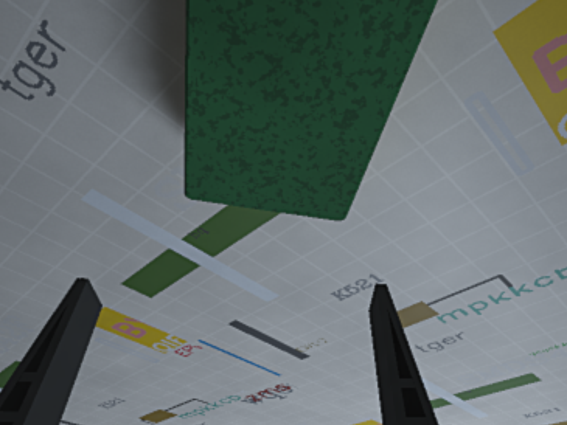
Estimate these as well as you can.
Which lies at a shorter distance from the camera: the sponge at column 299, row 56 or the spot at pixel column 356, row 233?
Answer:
sponge at column 299, row 56
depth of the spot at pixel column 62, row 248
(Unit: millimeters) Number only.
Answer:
225
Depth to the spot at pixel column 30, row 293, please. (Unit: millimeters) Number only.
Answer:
257
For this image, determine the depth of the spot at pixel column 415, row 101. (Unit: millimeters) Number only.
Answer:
155
